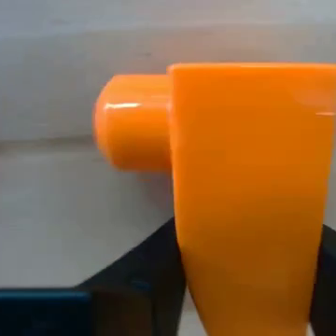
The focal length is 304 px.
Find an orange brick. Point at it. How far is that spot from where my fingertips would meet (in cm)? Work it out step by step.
Where the fingertips would meet: at (241, 223), depth ≈ 11.0 cm
Orange brick: at (253, 177), depth ≈ 7.2 cm
Ahead = object depth − fingertip depth = 7.2 − 11.0 = -3.8 cm
Right of the fingertips ≈ -0.1 cm
Down from the fingertips ≈ -1.7 cm
Straight-line distance = √(ahead² + right² + down²) = √((-3.8)² + (-0.1)² + (-1.7)²) = 4.2 cm
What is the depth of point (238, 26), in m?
0.09
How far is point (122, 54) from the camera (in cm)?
9.1
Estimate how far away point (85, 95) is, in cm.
9.3
